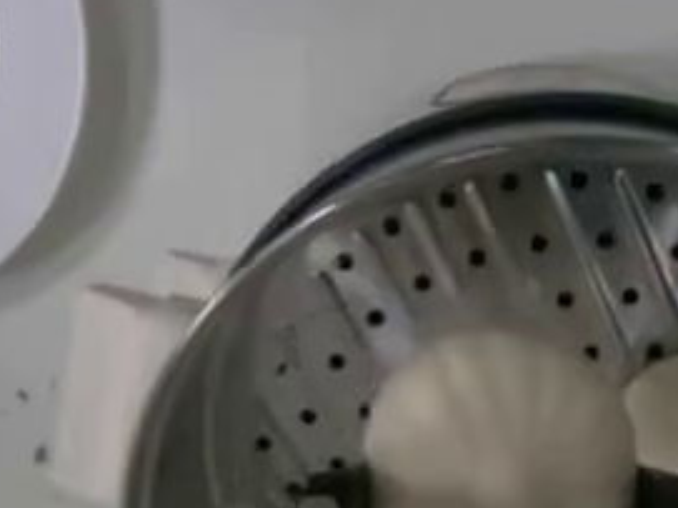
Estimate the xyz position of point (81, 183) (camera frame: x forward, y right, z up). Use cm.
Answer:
(47.6, -13.8, 3.8)

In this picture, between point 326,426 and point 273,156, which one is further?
point 273,156

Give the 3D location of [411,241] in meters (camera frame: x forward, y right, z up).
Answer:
(0.306, 0.028, 0.005)

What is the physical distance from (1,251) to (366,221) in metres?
0.25

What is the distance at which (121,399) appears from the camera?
28.6 centimetres

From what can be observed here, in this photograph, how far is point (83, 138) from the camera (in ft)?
1.53

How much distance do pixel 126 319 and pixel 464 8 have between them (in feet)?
0.77

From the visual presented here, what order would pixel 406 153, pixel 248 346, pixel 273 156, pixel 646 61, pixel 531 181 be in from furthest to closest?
pixel 273 156, pixel 646 61, pixel 248 346, pixel 531 181, pixel 406 153

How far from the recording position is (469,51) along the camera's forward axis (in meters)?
0.42

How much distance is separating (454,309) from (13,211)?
269 mm

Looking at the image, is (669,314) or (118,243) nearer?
(669,314)

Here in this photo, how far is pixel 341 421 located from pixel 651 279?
136mm

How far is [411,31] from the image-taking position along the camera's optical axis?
41.8 cm

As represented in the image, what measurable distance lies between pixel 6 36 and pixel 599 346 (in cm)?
32.8

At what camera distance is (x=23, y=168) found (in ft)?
1.50

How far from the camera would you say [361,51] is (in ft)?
1.40

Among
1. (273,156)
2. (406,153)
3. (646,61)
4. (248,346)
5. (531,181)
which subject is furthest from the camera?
(273,156)

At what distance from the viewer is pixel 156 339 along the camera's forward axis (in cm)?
27.8

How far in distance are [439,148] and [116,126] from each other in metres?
0.27

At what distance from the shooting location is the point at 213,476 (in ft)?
1.15

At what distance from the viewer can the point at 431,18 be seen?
0.41 metres

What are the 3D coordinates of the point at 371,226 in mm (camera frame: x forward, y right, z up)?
(307, 13, 10)
